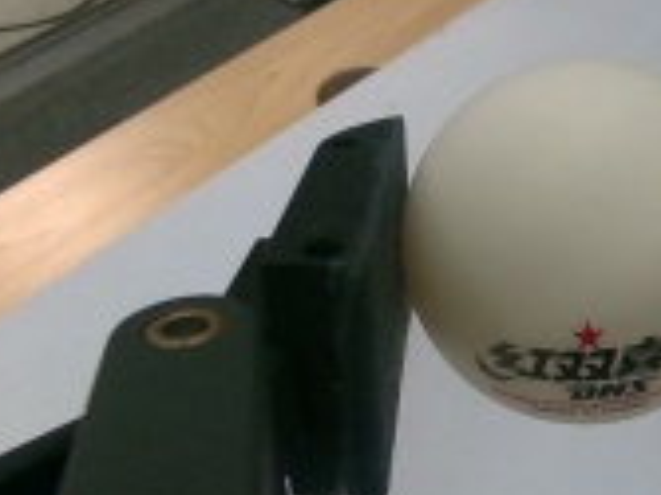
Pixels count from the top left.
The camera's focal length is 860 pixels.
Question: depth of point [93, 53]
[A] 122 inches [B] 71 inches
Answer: [B] 71 inches

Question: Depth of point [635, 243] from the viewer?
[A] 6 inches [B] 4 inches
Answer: [B] 4 inches

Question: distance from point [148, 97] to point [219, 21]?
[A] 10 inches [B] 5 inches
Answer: [A] 10 inches

